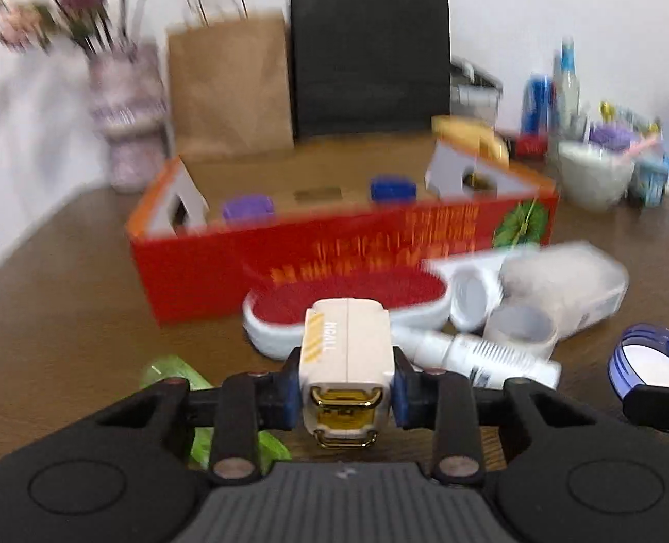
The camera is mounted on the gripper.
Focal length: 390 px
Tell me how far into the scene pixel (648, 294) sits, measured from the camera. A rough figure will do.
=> 10 inches.
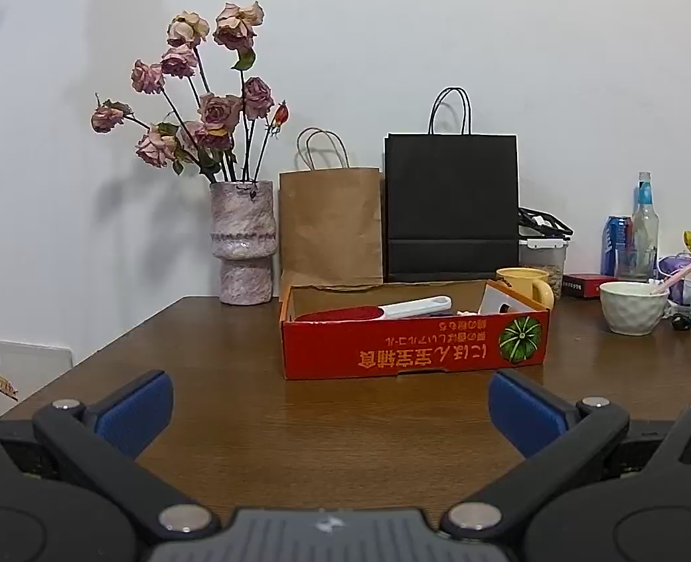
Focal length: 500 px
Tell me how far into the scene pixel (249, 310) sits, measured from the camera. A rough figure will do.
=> 36 inches.
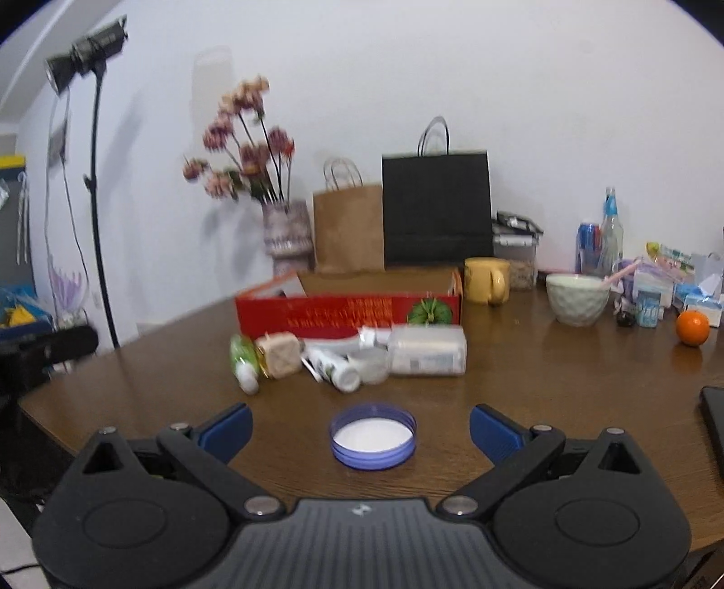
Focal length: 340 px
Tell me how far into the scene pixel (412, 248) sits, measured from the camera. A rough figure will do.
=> 30 inches.
